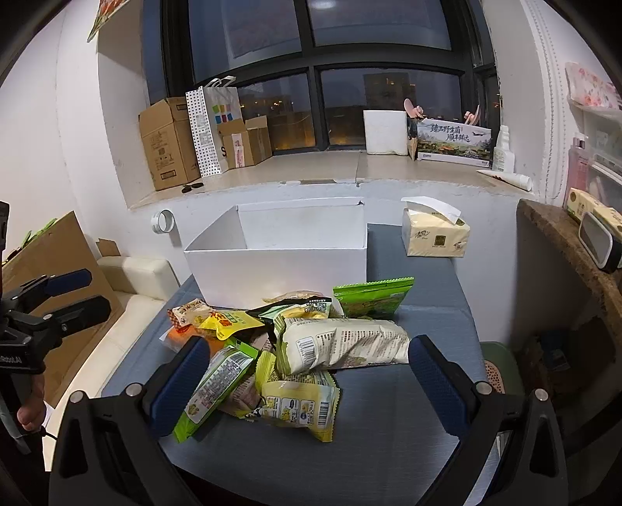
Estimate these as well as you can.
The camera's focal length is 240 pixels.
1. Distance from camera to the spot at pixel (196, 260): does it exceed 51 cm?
Nope
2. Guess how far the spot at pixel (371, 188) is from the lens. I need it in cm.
The camera is 54.7 cm from the spot at pixel (371, 188).
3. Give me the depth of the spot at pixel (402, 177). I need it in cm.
I'd estimate 52.9 cm.
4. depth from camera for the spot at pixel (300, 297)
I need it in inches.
Around 11.5 in.
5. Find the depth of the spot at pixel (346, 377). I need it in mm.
That's 275 mm.
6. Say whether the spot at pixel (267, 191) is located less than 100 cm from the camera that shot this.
Yep
